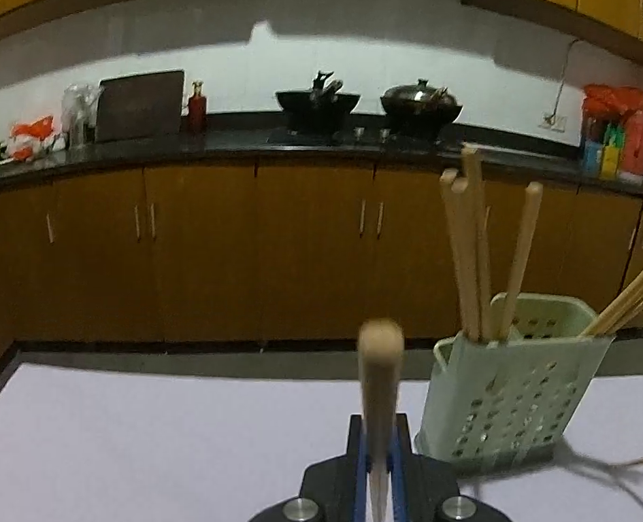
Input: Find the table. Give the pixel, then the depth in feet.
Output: <122, 467>, 1.0 feet
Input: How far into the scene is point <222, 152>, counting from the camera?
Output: I'd estimate 4.3 feet.
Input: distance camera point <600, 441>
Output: I'd say 1.1 feet.
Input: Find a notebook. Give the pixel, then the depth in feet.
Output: I can't spot any notebook.
